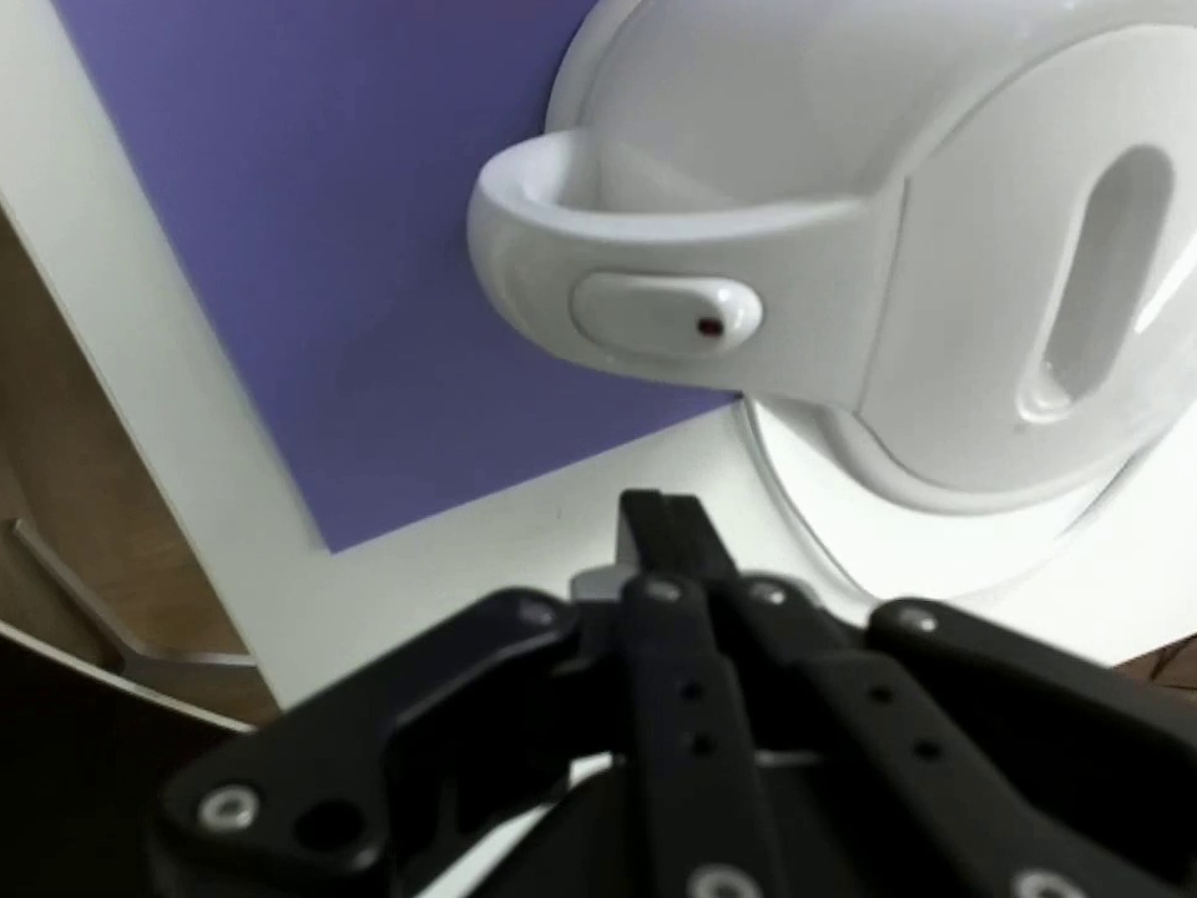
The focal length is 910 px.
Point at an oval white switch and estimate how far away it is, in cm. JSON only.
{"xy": [652, 314], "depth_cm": 18.5}
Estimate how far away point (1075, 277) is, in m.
0.197
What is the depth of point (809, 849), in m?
0.084
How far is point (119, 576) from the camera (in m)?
1.188
